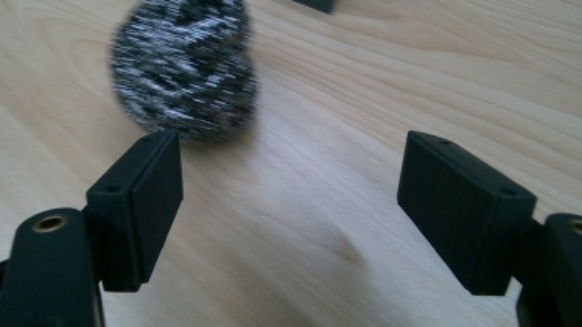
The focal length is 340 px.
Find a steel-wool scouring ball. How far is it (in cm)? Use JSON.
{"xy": [181, 64], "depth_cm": 11.4}
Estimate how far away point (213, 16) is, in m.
0.12
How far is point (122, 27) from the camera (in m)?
0.12
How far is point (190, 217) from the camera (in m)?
0.13
